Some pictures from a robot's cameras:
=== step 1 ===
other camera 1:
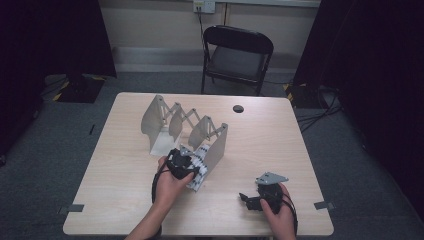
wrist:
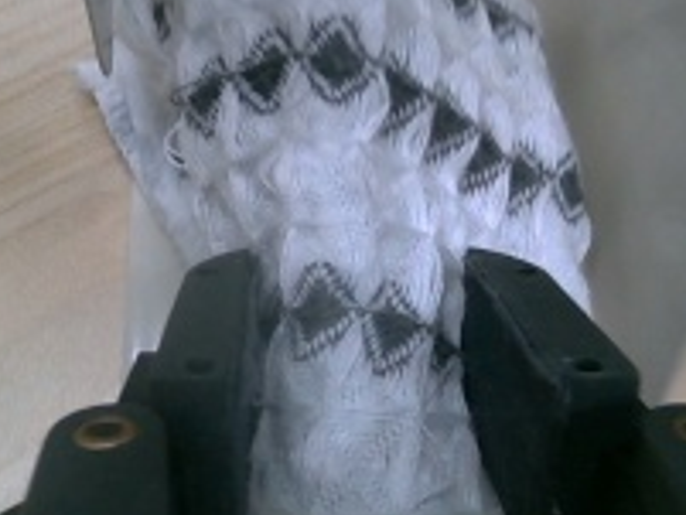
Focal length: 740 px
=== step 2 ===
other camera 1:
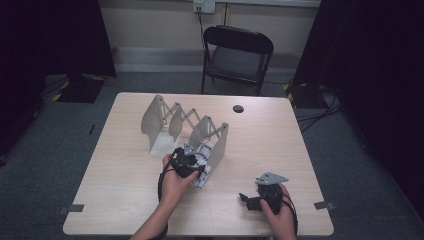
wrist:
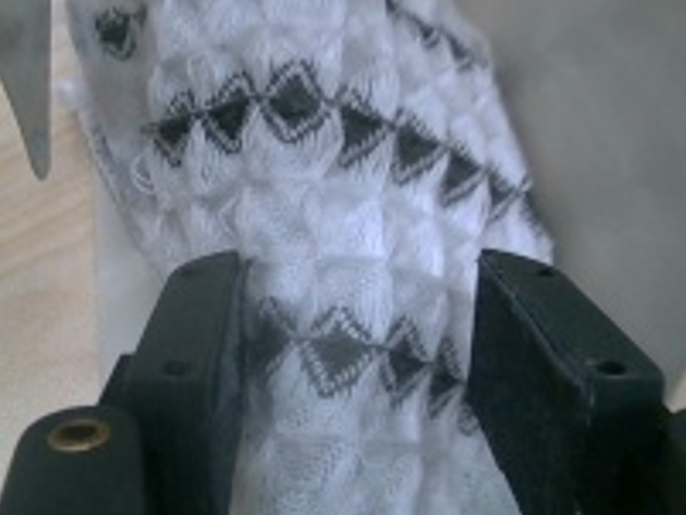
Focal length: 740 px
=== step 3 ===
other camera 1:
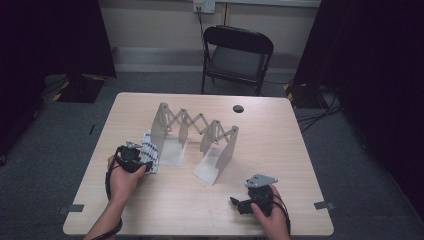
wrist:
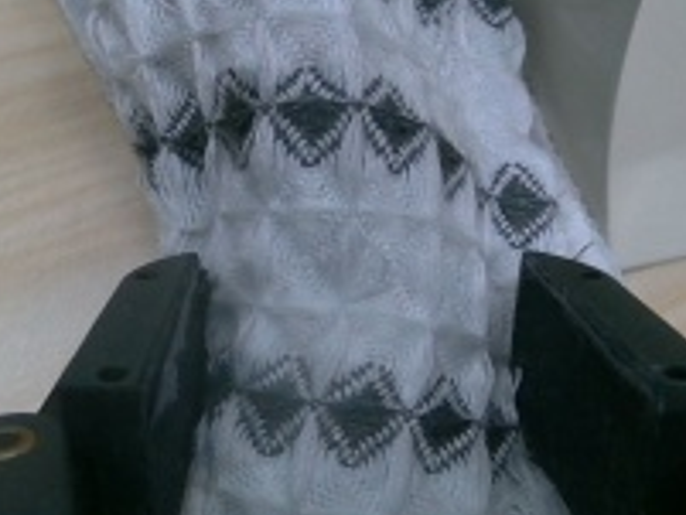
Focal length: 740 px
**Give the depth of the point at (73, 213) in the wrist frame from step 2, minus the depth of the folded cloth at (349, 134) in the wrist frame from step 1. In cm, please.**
3.2 centimeters

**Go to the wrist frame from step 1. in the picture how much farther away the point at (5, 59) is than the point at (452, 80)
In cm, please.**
2.2 centimeters

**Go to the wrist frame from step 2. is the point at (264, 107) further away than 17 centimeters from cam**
Nope

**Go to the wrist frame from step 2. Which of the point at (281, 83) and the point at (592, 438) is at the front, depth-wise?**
The point at (592, 438)

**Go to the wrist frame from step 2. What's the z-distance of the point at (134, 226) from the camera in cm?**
13.7 centimeters

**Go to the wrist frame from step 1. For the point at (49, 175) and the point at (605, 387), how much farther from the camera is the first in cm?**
6.3 centimeters

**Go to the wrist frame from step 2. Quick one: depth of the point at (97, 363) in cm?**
12.8 centimeters

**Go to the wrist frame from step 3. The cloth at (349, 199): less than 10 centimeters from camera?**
Yep

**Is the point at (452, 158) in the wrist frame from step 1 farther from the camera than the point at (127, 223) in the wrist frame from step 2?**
Nope

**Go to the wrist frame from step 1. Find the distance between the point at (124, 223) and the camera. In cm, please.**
13.4 centimeters

